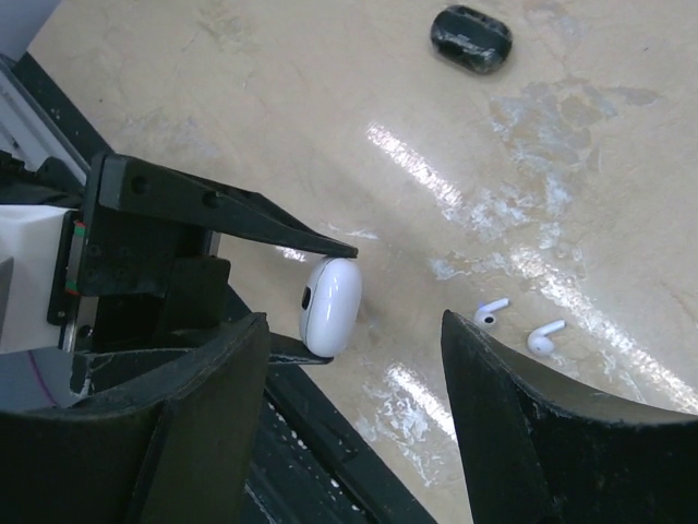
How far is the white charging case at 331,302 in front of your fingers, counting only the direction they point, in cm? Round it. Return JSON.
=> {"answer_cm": 4}
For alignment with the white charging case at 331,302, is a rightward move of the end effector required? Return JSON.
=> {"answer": false}
